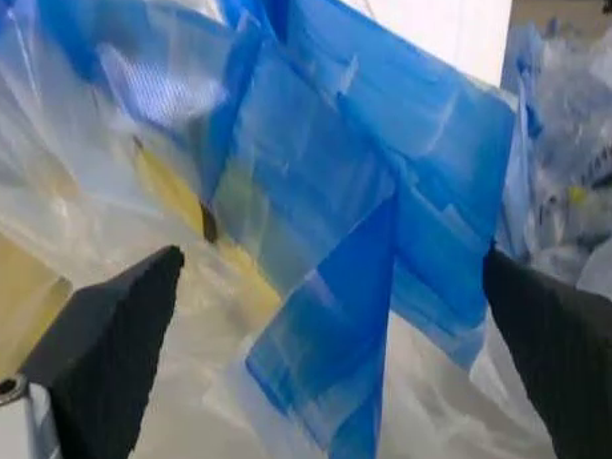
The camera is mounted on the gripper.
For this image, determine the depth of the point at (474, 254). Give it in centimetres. 13.5 cm from the camera.
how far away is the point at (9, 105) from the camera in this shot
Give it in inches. Estimated at 6.4 in.
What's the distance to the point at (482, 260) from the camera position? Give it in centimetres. Its depth is about 13.4 cm.
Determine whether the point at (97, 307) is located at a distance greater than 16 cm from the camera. no
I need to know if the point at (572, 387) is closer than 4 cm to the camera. no
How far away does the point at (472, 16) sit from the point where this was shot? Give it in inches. 18.7 in or so.
